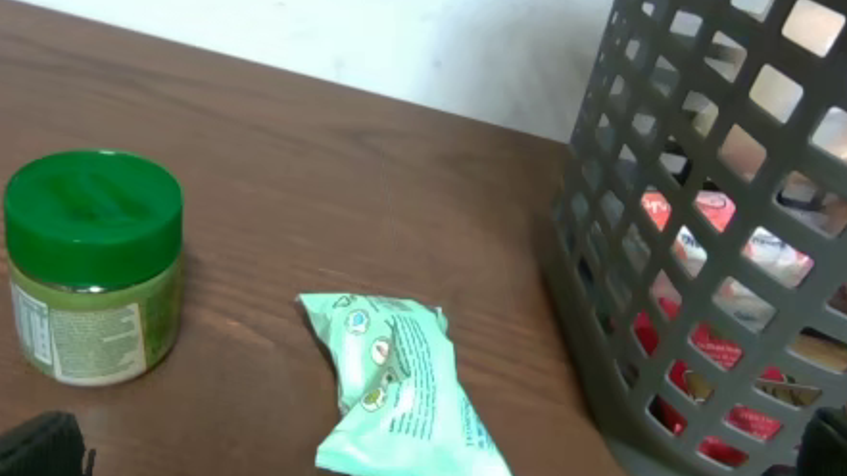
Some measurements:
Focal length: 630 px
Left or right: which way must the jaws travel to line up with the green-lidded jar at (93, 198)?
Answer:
Looks like left.
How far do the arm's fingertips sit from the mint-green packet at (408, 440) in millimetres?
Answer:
My estimate: 153mm.
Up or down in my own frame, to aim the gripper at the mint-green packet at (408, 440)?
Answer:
Shift down.
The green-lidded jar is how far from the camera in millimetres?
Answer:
Roughly 244mm from the viewpoint.
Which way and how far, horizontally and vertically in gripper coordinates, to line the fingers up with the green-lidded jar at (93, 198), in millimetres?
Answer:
The gripper should go 114mm left and 24mm down.
